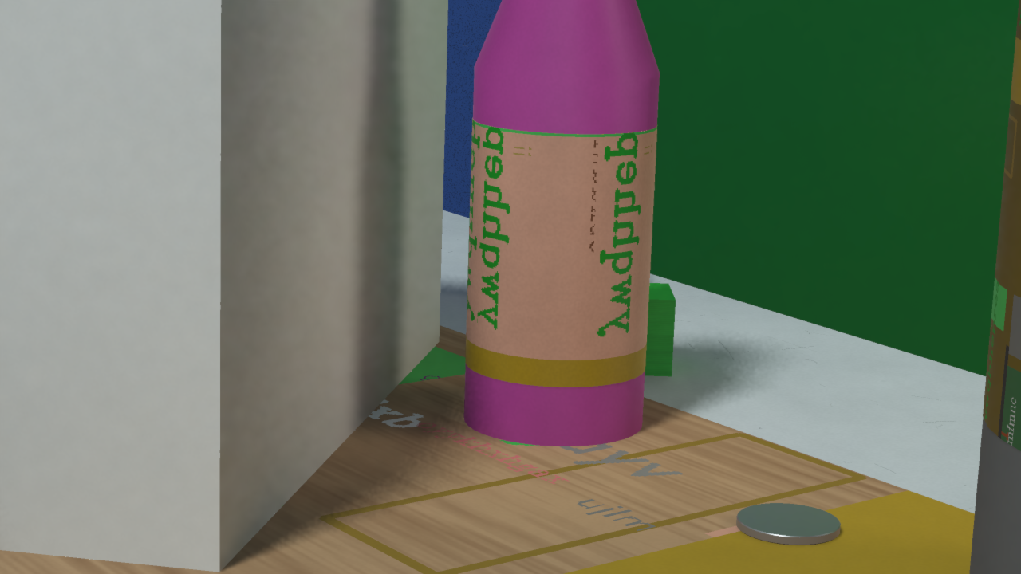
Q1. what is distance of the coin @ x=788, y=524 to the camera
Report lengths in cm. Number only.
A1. 42.5

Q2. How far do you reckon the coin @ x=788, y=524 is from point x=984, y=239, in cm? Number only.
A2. 46.4

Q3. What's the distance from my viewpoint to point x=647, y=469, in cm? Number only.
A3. 46.6

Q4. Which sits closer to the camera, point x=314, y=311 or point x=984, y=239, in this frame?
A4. point x=314, y=311

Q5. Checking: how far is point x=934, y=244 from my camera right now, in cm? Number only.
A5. 88.4

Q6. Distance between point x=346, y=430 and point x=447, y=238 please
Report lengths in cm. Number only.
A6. 26.9

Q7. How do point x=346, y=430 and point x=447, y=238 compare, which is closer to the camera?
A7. point x=346, y=430

